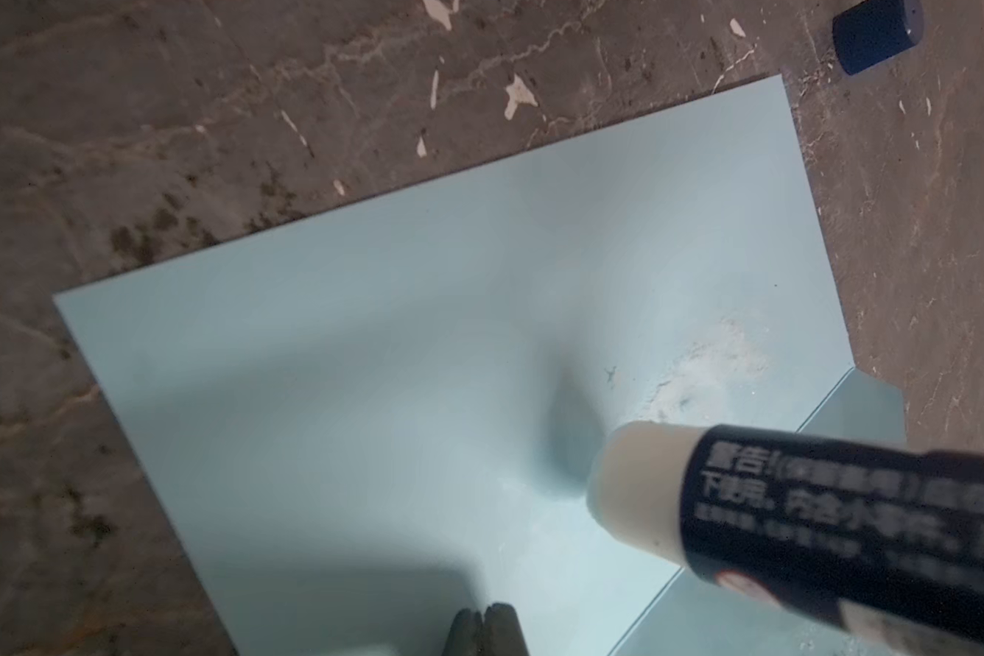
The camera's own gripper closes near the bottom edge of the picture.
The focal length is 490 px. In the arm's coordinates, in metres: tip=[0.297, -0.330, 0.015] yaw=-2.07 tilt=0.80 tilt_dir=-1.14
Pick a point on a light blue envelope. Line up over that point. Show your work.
Light blue envelope: pixel (370, 378)
Where the gripper would land: (468, 637)
Gap right in the image ≈ -0.023 m
Gap up in the image ≈ 0.047 m
Image right, in the arm's axes = (cos(yaw), sin(yaw)) = (cos(-2.07), sin(-2.07)) = (-0.479, -0.878)
Image up, in the arm's axes = (-sin(yaw), cos(yaw)) = (0.878, -0.479)
Move = gap right × image right + gap up × image up = -0.023 × (-0.479, -0.878) + 0.047 × (0.878, -0.479) = (0.052, -0.002) m
Goal = tip + move = (0.297, -0.330) + (0.052, -0.002) = (0.349, -0.332) m
Distance to move = √(0.052² + (-0.002)²) = 0.052 m
Lined up before moving (within 0.02 m)? 0.052 ≥ 0.02, so no
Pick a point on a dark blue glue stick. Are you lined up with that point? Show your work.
Dark blue glue stick: pixel (974, 559)
Where the gripper would land: (468, 637)
Gap right in the image ≈ 0.020 m
Gap up in the image ≈ 0.024 m
Image right, in the arm's axes = (cos(yaw), sin(yaw)) = (cos(-2.07), sin(-2.07)) = (-0.479, -0.878)
Image up, in the arm's axes = (-sin(yaw), cos(yaw)) = (0.878, -0.479)
Move = gap right × image right + gap up × image up = 0.020 × (-0.479, -0.878) + 0.024 × (0.878, -0.479) = (0.011, -0.029) m
Goal = tip + move = (0.297, -0.330) + (0.011, -0.029) = (0.308, -0.359) m
Distance to move = √(0.011² + (-0.029)²) = 0.031 m
Lined up (within 0.02 m)? 0.031 ≥ 0.02, so no
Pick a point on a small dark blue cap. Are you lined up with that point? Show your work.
Small dark blue cap: pixel (880, 26)
Where the gripper would land: (468, 637)
Gap right in the image ≈ 0.186 m
Gap up in the image ≈ 0.196 m
Image right, in the arm's axes = (cos(yaw), sin(yaw)) = (cos(-2.07), sin(-2.07)) = (-0.479, -0.878)
Image up, in the arm's axes = (-sin(yaw), cos(yaw)) = (0.878, -0.479)
Move = gap right × image right + gap up × image up = 0.186 × (-0.479, -0.878) + 0.196 × (0.878, -0.479) = (0.083, -0.257) m
Goal = tip + move = (0.297, -0.330) + (0.083, -0.257) = (0.380, -0.587) m
Distance to move = √(0.083² + (-0.257)²) = 0.270 m
Lined up (within 0.02 m)? 0.270 ≥ 0.02, so no
